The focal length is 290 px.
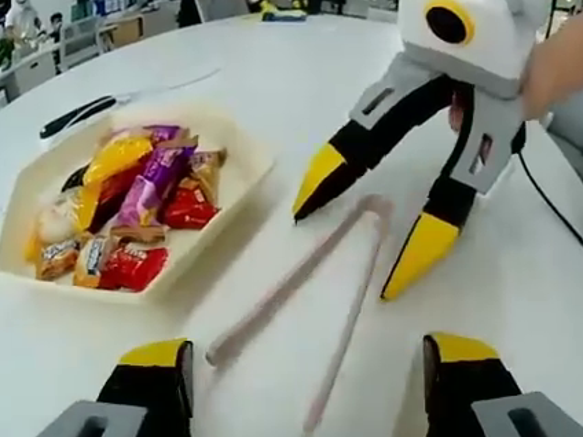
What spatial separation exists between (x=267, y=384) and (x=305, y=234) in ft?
0.301

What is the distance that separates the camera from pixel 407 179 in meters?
0.221

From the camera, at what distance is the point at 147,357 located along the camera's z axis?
0.086 metres

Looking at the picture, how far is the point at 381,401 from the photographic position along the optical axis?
10.5 cm

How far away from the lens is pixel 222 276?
5.97 inches

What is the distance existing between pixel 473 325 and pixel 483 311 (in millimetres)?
13

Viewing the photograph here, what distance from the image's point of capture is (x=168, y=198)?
167 millimetres

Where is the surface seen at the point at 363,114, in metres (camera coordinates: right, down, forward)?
(0.044, -0.063, 0.166)

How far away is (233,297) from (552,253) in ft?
0.782

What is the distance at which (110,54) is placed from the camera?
656mm

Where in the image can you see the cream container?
(219, 228)

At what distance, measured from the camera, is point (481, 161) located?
0.408ft

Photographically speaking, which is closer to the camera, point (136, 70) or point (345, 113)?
point (345, 113)

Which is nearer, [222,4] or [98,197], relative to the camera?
[98,197]

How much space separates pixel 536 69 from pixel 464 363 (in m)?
0.165

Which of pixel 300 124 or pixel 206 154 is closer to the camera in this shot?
pixel 206 154

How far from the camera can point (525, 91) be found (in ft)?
0.384

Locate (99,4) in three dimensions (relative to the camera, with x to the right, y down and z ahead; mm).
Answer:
(-3154, -3360, 2951)
